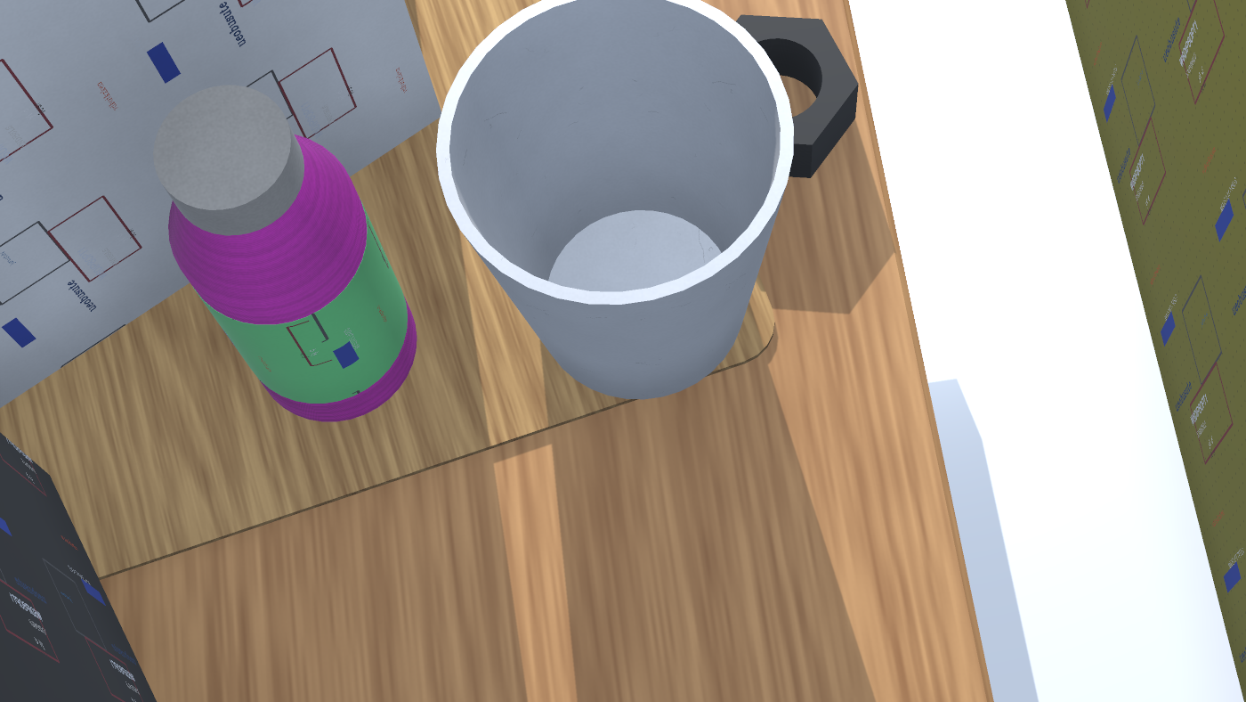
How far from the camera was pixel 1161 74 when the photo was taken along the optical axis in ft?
3.681

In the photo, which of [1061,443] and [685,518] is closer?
[685,518]

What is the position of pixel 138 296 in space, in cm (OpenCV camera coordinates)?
(-13.1, -1.5, 52.3)

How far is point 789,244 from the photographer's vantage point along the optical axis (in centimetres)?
52.9

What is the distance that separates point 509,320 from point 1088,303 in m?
0.795

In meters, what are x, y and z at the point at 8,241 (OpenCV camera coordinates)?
(-0.148, -0.026, 0.467)

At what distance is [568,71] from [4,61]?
131mm

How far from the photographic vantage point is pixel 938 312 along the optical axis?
1253 mm

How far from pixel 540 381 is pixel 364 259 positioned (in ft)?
0.252

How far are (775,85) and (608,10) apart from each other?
4.6cm

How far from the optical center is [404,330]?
0.507 m

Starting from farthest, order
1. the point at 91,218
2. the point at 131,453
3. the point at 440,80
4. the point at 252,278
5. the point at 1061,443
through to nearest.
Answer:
the point at 1061,443
the point at 440,80
the point at 131,453
the point at 91,218
the point at 252,278

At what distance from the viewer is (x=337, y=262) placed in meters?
0.444

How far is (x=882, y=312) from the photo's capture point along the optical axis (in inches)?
20.47

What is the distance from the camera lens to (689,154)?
49.8 cm

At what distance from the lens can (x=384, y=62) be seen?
507mm

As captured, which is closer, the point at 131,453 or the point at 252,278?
the point at 252,278

